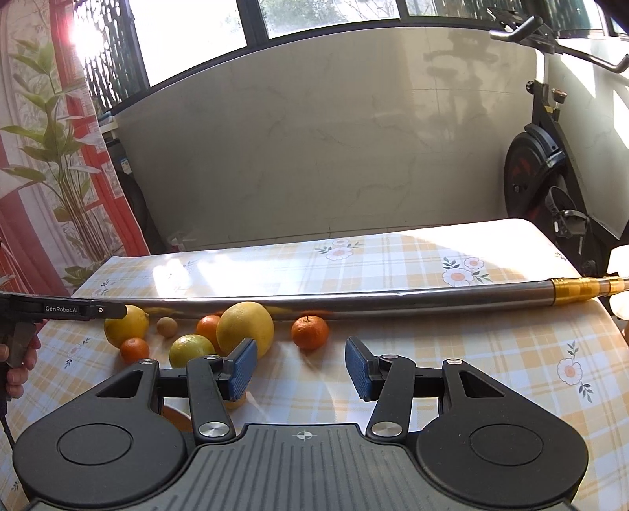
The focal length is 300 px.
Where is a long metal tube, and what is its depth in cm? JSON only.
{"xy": [385, 302], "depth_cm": 28.2}
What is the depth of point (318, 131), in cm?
122.9
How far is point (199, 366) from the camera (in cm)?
8.9
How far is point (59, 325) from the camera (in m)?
0.43
